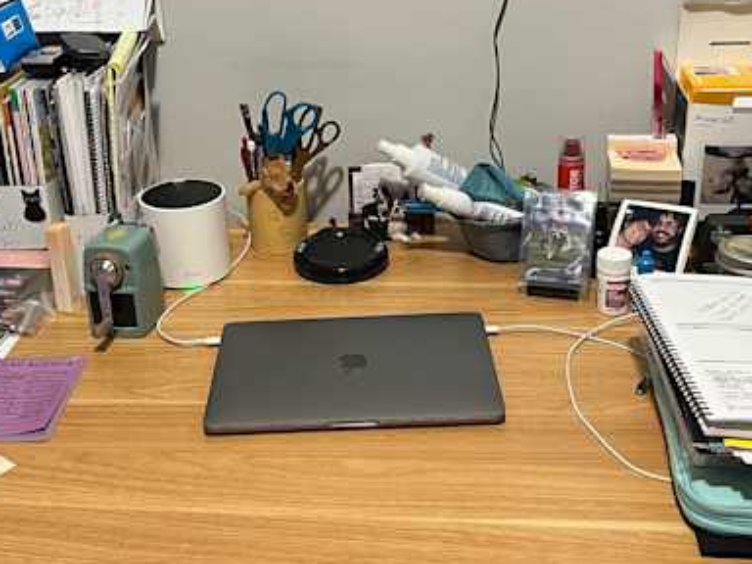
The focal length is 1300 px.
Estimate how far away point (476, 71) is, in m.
1.688
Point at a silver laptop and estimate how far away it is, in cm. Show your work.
Location: (353, 373)
Edges: (216, 380), (494, 369)
Apparent span = √((494 - 216)² + (380 - 369)²) = 278 px
Real span ≈ 29.7 cm
Distance from the camera = focal length × real span / apparent span = 1300 × 29.7 / 278 = 138.9 cm
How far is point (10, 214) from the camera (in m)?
1.563
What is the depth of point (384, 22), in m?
1.678
